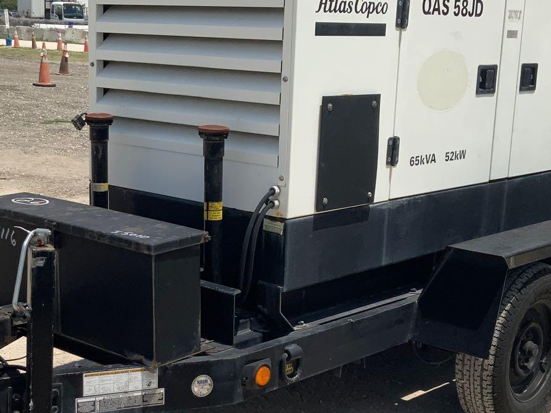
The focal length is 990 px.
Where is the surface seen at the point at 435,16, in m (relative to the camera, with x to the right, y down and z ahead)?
(0.82, -0.98, 5.21)

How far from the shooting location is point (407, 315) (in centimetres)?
527

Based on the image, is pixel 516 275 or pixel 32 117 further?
pixel 32 117

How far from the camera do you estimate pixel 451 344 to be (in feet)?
17.3

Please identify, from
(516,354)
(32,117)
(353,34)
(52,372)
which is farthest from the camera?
(32,117)

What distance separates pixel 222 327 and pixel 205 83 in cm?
121

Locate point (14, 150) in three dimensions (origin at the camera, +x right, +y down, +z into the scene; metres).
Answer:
(-3.83, -0.82, 14.47)

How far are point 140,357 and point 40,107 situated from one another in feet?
54.6

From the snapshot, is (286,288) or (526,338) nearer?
(286,288)

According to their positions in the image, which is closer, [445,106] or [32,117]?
[445,106]

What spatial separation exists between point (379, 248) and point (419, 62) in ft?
3.20

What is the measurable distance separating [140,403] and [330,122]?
1564mm

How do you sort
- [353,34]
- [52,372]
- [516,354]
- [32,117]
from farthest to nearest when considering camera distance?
[32,117]
[516,354]
[353,34]
[52,372]

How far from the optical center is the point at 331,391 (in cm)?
607

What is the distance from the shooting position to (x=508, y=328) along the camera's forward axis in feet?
17.3

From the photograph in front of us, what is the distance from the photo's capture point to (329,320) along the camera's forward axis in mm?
4920

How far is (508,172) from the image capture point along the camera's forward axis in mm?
6088

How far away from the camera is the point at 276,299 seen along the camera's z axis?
4644 mm

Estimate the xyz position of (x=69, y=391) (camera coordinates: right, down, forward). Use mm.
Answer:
(-837, 750, 3974)

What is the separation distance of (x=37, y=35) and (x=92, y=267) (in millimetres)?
48160

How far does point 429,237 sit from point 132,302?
2016 mm

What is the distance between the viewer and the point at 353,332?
4.89 meters

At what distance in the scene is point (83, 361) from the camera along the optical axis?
5.20m
